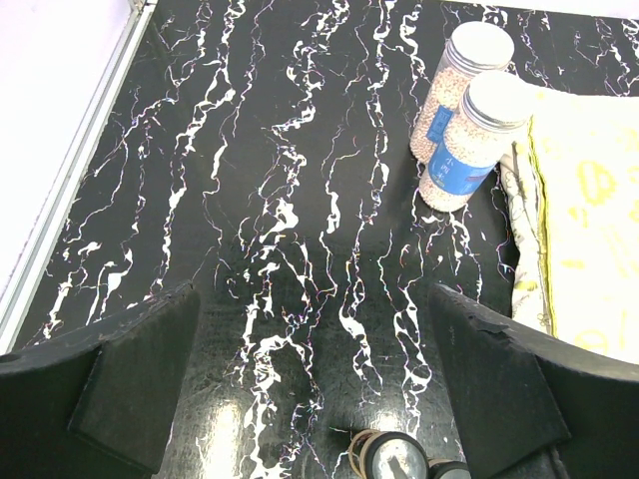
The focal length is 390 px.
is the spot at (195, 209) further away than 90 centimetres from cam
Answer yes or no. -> No.
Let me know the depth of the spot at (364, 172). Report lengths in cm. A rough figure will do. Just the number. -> 46
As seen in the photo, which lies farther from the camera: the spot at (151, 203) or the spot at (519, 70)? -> spot at (519, 70)
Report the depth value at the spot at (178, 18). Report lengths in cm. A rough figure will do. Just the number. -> 56
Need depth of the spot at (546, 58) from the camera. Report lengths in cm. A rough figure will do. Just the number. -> 56
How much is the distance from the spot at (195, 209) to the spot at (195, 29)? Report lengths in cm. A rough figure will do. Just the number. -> 30
